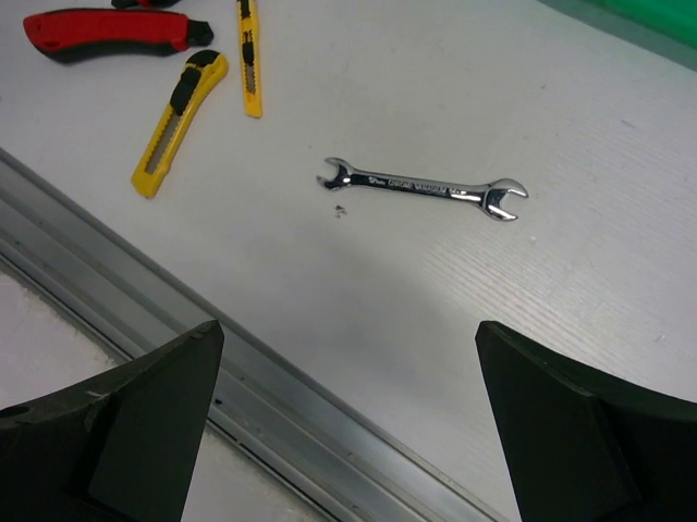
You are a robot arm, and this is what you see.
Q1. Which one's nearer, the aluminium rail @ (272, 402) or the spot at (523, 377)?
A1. The spot at (523, 377).

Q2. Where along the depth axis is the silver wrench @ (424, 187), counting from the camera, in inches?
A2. About 12.1 in.

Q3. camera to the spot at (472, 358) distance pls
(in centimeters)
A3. It's roughly 29.7 cm from the lens.

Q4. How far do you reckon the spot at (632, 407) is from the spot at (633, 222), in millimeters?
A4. Around 259 mm, point to point.

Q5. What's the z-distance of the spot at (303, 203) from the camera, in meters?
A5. I'd say 0.323 m.

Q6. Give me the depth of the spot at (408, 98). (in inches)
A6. Somewhere near 12.4 in.

